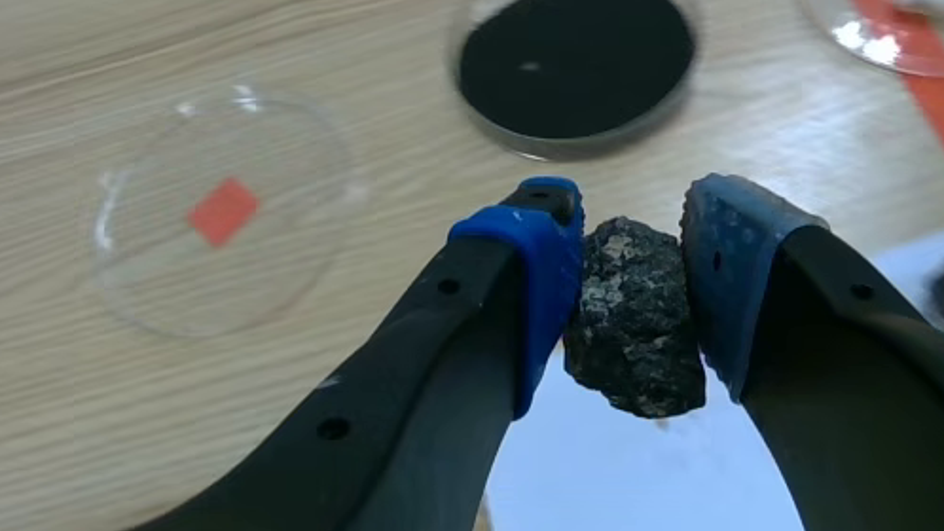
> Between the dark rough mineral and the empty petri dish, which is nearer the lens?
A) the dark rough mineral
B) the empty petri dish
A
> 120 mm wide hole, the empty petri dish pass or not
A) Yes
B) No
A
